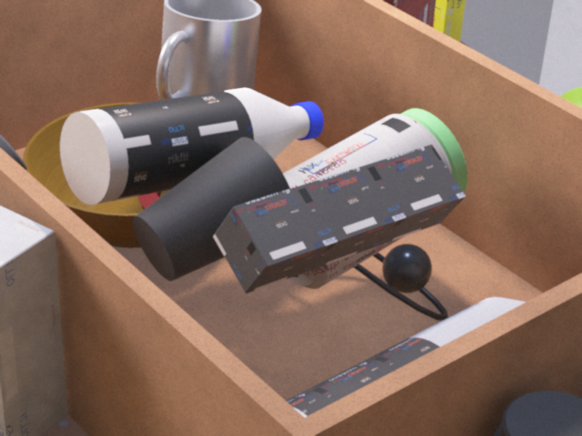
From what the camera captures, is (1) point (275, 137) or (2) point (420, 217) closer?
(2) point (420, 217)

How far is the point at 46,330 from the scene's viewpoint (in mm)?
884

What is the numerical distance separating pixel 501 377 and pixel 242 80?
44.3 cm

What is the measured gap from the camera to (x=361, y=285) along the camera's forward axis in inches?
42.47

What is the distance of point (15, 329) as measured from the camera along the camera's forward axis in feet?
2.80

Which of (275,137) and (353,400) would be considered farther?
(275,137)

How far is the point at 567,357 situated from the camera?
2.743 feet

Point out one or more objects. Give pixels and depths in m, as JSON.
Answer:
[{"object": "cup", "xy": [204, 208], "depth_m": 0.903}, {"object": "bottle", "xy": [172, 139], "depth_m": 0.940}]

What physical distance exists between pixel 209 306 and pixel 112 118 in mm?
198

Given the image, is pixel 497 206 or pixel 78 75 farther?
pixel 78 75

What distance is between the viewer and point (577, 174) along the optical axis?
1.01 m

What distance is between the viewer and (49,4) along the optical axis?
1.17 meters

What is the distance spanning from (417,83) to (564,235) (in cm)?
18.6

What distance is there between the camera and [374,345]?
1.02 metres

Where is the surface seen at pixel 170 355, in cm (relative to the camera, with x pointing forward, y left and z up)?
(77.8, 7.1, -8.2)

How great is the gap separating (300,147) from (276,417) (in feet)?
1.90

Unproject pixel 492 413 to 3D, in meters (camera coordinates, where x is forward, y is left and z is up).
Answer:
(0.808, -0.124, -0.120)

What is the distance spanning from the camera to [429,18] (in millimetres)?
1347
